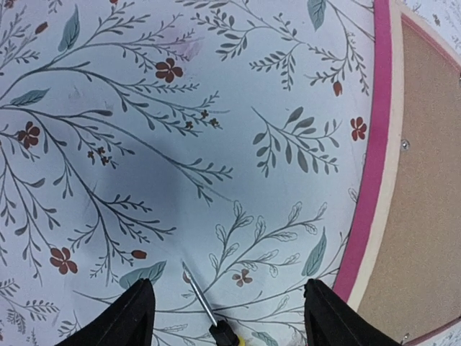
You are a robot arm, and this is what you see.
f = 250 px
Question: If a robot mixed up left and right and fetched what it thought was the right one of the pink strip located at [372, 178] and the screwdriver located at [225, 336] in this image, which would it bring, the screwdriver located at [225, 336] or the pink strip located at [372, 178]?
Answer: the screwdriver

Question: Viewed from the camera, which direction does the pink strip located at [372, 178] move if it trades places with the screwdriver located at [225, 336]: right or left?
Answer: left

